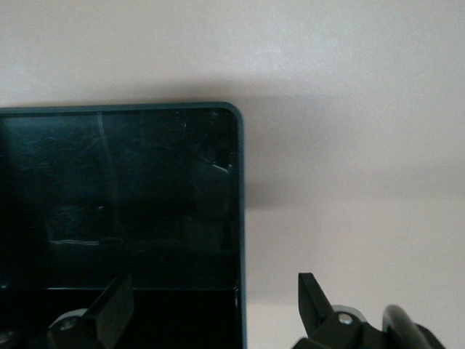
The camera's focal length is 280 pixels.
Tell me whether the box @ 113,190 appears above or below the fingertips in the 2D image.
Above.
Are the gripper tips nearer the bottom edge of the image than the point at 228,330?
No.
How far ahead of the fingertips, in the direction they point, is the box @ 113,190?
~15.1 cm.
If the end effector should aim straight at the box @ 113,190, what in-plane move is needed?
Left by 12.1 cm, then up by 2.6 cm.
